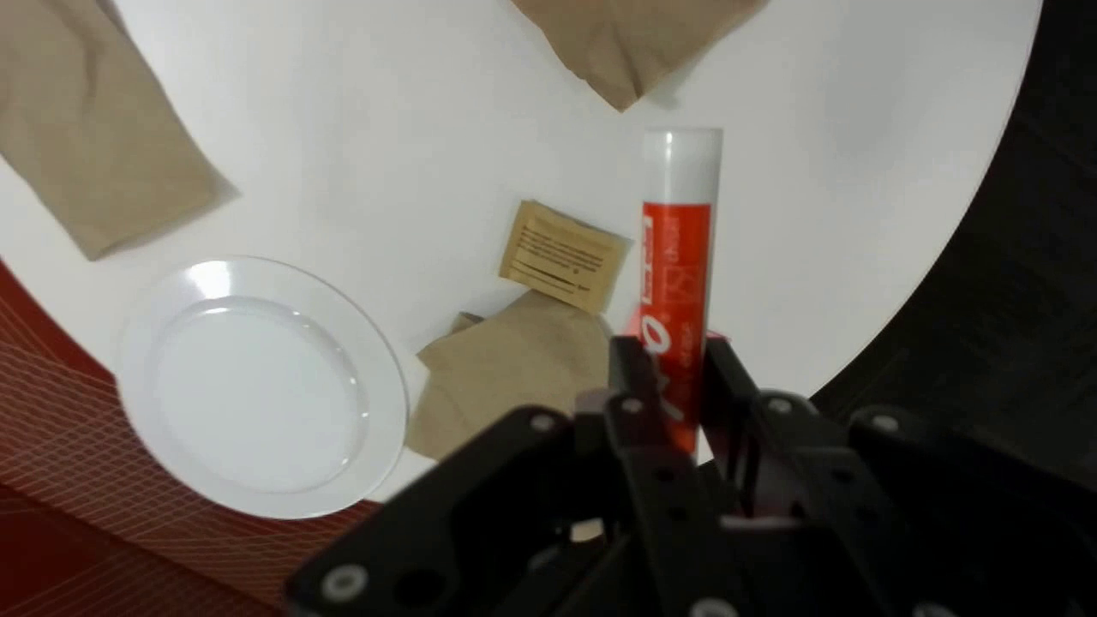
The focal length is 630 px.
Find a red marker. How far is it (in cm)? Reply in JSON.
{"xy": [683, 151], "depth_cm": 13.4}
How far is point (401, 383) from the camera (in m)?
0.39
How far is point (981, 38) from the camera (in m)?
0.31
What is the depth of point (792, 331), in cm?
37.3
